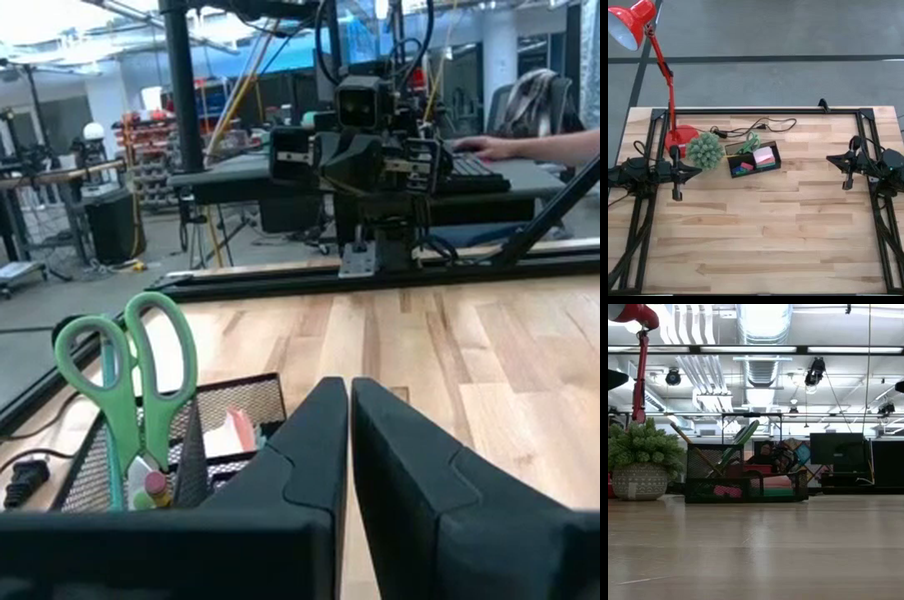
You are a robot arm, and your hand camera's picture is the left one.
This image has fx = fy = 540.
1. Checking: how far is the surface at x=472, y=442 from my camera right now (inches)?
16.3 in.
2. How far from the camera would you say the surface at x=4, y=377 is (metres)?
2.255 m.
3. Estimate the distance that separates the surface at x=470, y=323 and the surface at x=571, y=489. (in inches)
10.3 in.
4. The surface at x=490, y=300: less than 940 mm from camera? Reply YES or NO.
YES.
